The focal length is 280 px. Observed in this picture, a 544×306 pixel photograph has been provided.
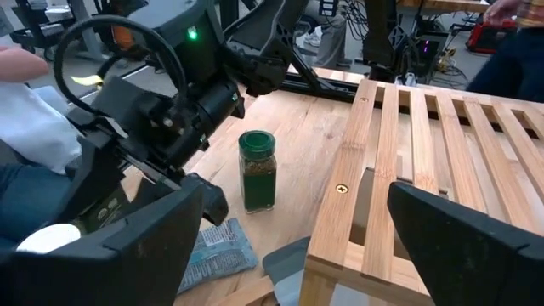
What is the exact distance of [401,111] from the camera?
0.988 feet

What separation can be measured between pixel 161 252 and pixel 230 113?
0.792ft

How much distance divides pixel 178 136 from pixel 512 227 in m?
0.234

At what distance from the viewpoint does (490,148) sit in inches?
8.41

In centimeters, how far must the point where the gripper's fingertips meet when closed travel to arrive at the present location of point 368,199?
9.4

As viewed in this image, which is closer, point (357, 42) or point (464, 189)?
point (464, 189)

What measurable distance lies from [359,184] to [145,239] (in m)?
0.155

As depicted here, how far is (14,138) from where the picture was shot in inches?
26.71

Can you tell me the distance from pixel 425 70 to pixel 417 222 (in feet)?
8.436

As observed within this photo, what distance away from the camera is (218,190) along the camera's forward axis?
22.4cm

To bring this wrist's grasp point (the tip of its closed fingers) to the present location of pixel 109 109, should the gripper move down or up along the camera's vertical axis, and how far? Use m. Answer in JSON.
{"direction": "up", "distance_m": 0.053}

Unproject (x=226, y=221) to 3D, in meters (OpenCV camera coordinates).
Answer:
(-0.056, 0.087, 0.354)

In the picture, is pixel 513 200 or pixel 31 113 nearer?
pixel 513 200

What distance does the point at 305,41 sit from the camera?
250.2cm

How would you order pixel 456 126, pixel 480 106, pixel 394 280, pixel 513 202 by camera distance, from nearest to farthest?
pixel 394 280
pixel 513 202
pixel 456 126
pixel 480 106

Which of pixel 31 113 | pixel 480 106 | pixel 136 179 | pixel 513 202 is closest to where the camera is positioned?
pixel 513 202

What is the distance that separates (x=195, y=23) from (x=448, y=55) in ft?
10.876

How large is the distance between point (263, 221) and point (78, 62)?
3185 millimetres

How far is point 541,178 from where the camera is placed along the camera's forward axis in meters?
0.185

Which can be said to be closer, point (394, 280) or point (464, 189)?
point (394, 280)

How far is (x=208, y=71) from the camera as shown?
27.0cm

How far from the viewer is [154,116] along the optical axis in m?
0.215

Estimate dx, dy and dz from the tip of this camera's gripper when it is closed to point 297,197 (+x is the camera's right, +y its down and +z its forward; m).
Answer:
(0.030, 0.046, 0.294)

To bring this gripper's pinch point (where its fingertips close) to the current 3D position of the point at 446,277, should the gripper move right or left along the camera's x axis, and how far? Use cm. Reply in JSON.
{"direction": "right", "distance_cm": 3.9}

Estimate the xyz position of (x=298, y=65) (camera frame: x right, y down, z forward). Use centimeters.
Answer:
(6.5, -20.0, 62.8)

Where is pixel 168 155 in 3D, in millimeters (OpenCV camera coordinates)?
(-91, 3, 247)

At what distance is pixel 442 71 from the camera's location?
2748mm
